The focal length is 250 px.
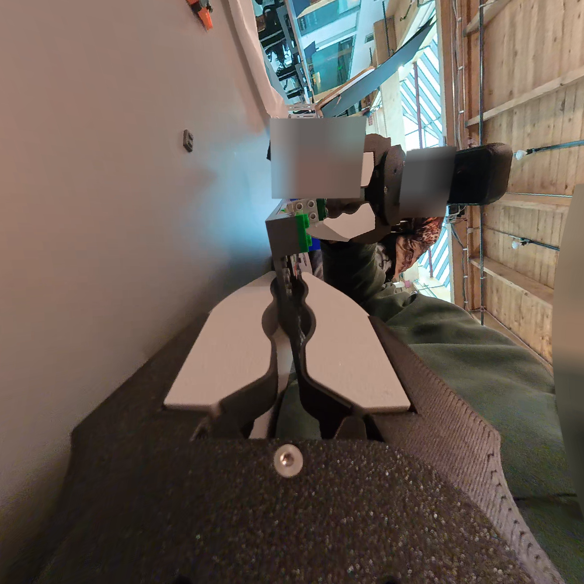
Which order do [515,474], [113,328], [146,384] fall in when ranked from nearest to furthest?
[146,384] → [113,328] → [515,474]

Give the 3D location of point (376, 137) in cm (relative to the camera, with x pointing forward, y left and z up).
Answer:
(21.4, -7.3, 13.5)

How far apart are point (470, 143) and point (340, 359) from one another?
19.037ft

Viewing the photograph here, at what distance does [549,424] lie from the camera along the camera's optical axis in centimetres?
18.1

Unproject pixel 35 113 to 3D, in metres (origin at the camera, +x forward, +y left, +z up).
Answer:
(0.099, 0.104, 0.072)

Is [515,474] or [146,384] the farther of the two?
[515,474]

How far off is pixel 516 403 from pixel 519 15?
5.298 metres

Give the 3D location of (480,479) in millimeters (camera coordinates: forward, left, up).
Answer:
(50, -39, -39)

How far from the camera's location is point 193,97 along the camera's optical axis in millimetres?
230

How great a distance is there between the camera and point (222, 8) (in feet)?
1.244

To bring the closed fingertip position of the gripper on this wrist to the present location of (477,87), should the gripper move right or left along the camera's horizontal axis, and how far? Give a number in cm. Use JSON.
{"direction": "right", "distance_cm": 298.7}

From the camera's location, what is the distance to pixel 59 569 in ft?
0.120

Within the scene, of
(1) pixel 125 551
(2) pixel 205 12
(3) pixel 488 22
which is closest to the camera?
(1) pixel 125 551

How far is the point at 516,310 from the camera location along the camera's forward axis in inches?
160.16

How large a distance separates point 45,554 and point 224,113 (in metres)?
0.370

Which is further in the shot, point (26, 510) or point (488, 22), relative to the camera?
point (488, 22)

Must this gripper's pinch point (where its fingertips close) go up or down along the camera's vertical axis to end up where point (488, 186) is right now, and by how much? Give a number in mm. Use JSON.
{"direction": "up", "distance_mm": 74}

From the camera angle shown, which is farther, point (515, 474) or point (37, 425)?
point (515, 474)

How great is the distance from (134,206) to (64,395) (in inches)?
3.90

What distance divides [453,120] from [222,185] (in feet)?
18.623

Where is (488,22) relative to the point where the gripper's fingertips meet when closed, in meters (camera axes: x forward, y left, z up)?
(3.445, -2.872, 3.935)

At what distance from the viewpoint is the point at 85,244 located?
108 millimetres

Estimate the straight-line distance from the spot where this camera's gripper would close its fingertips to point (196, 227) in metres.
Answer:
0.098

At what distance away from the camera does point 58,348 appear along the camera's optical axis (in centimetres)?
9.1

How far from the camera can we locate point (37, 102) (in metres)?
0.101

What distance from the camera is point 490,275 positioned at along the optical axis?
4.558m
